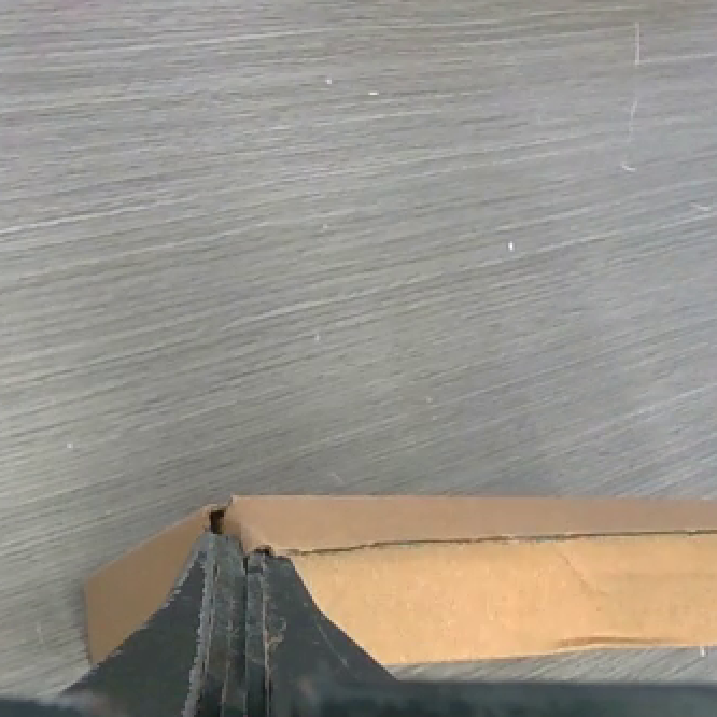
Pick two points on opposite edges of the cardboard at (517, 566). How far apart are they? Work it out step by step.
Physical size ≈ 3.3 cm
Endpoints: (517, 498), (517, 655)
Size in pixels = 655 − 498 = 157 px
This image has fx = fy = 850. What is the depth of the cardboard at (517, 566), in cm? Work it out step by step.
Depth = focal length × physical size / size in pixels = 850 × 3.3 / 157 = 17.9 cm
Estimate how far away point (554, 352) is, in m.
0.373
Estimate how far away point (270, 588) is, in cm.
11.6
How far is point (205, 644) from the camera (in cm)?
9.6
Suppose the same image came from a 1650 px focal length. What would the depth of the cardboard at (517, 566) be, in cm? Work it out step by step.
Depth = focal length × physical size / size in pixels = 1650 × 3.3 / 157 = 34.7 cm
